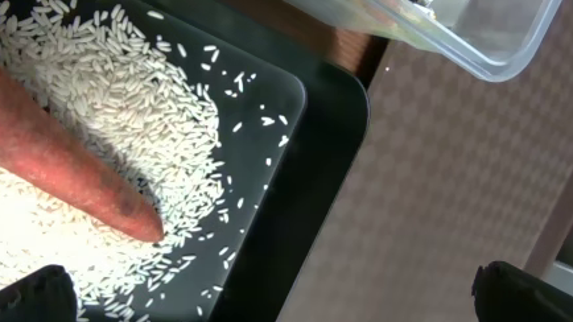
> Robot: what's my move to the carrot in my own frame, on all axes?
left: 8.8 cm / up: 1.3 cm / forward: 5.9 cm
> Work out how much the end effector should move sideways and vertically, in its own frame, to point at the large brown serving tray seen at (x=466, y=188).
right: 14.8 cm / down: 10.5 cm
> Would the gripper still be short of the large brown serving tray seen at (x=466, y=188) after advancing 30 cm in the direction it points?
no
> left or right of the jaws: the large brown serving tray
right
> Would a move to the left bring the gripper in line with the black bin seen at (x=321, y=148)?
no
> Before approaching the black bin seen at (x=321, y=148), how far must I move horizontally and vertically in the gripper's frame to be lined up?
right: 2.6 cm / down: 3.1 cm
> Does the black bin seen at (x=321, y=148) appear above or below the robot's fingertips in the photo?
above
